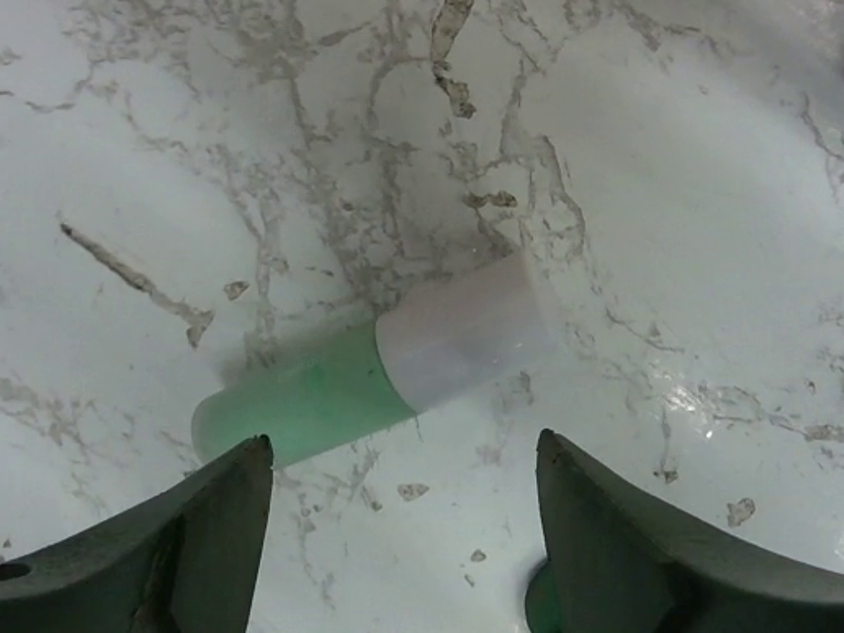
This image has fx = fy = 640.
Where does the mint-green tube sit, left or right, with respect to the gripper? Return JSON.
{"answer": "left"}

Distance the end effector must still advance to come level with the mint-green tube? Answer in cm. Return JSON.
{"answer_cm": 2.8}

